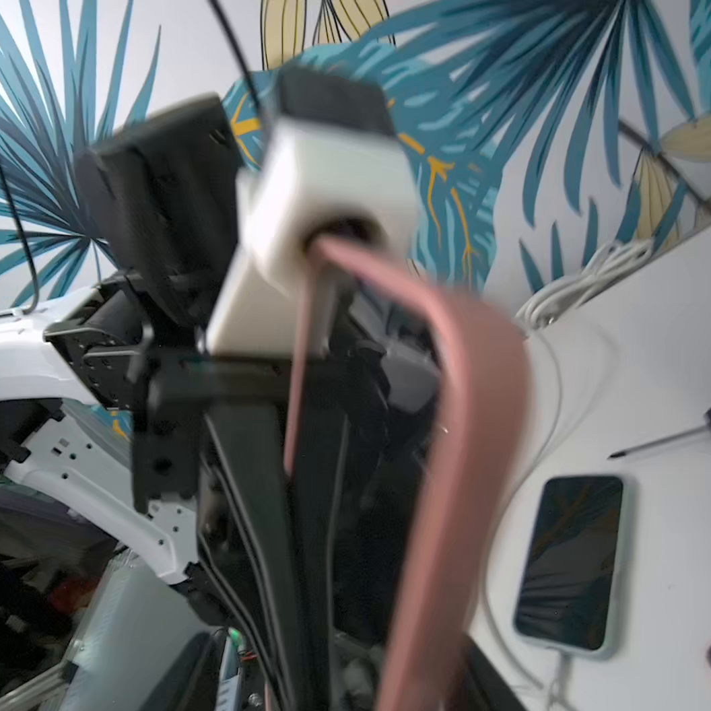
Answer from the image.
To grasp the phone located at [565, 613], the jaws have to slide right.
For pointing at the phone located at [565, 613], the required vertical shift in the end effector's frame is down.
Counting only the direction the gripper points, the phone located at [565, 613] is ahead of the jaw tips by 187mm.
